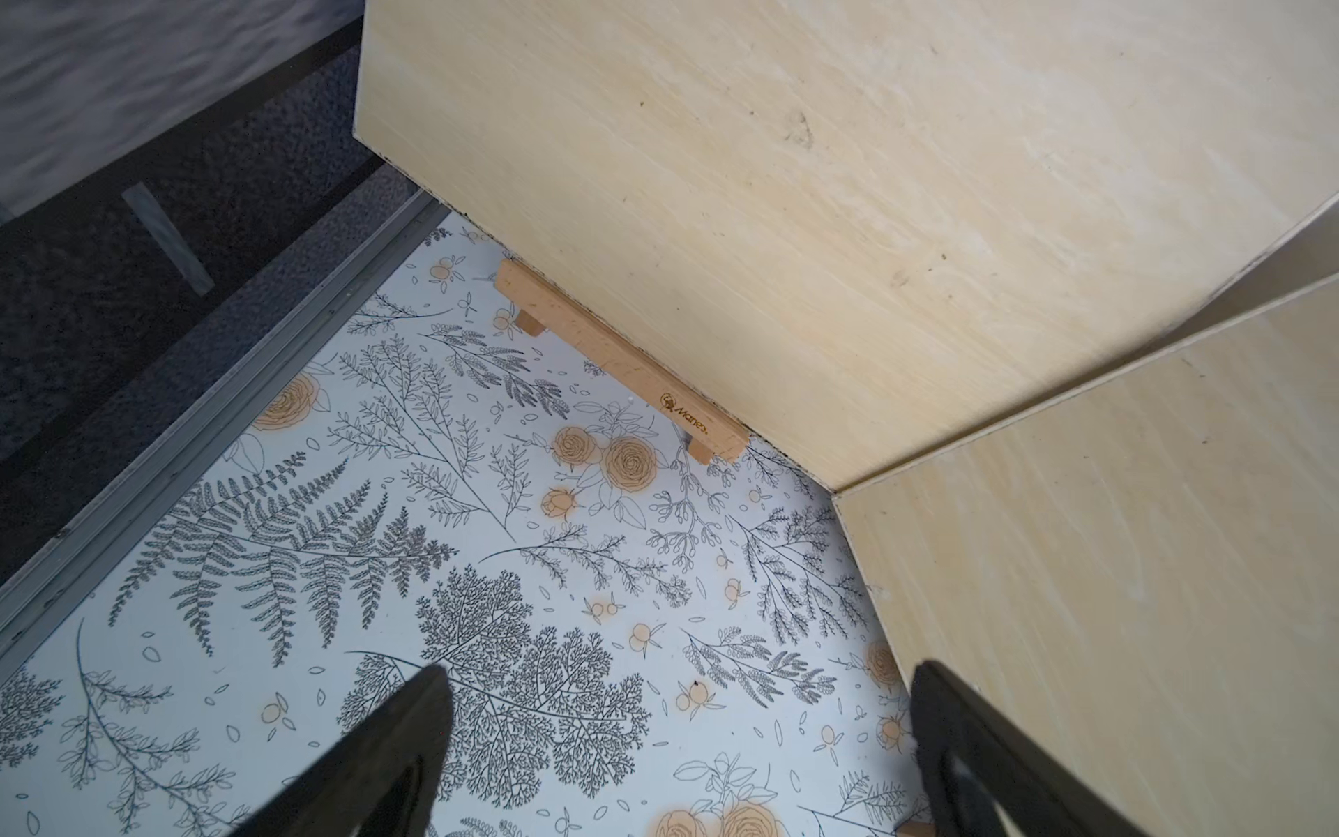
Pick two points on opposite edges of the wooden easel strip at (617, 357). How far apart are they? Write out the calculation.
Physical span ≈ 19.0 cm
Opposite edges: (498, 269), (743, 450)
Span in pixels = √((743 − 498)² + (450 − 269)²) = 305 px
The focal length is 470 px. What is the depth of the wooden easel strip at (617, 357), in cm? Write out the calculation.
Distance = focal length × physical span / span in pixels = 470 × 19.0 / 305 = 29.3 cm
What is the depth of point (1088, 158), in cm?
20.5
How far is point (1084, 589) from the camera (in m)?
0.227
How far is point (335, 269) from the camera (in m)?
0.371
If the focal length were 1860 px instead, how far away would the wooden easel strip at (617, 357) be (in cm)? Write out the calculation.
Distance = focal length × physical span / span in pixels = 1860 × 19.0 / 305 = 115.9 cm
